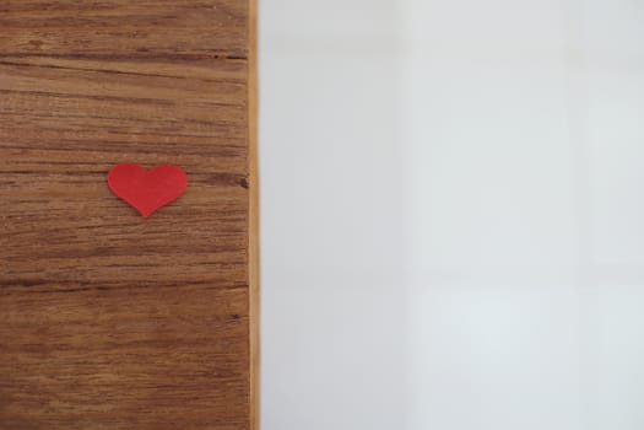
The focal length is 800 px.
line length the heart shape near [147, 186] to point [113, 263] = 0.032 metres
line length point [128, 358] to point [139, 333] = 0.010 metres
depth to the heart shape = 0.306 metres
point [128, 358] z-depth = 0.305 metres
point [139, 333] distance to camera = 0.306 metres
